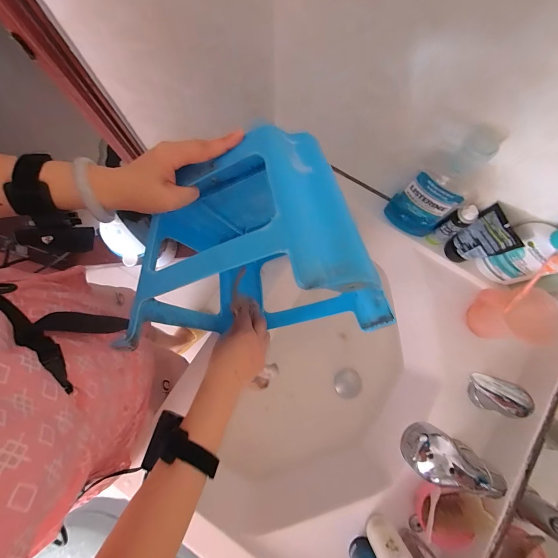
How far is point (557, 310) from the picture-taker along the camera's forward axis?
0.479 m

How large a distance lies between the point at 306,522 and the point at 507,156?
611 mm

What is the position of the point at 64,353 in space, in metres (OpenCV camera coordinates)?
(-0.244, 0.084, 0.319)

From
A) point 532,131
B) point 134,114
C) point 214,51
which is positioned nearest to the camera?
point 532,131

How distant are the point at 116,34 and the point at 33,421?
484 mm

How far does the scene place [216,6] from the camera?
36.0 centimetres

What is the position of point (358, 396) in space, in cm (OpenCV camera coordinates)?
(17.2, 25.3, 60.5)

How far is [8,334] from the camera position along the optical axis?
0.266 m

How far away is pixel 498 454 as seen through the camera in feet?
1.427

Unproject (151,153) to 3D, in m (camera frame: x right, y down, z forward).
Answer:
(-0.133, -0.131, 0.294)

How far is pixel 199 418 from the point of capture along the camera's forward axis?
1.150 feet

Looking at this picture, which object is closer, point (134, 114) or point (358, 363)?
point (134, 114)

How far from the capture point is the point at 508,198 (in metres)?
0.408

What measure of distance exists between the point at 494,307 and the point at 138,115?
70.1 cm

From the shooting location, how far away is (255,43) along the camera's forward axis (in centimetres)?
39.9

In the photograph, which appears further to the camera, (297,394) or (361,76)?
(297,394)

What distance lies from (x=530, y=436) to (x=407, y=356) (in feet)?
0.698

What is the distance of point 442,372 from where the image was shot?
545mm

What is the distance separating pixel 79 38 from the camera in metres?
0.390

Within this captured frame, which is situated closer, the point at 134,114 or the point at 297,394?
the point at 134,114

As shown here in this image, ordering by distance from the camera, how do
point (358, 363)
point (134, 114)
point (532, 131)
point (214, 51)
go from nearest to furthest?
point (532, 131) → point (214, 51) → point (134, 114) → point (358, 363)

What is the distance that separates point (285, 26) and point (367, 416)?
67.6 cm

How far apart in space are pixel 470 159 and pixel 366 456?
0.513 meters
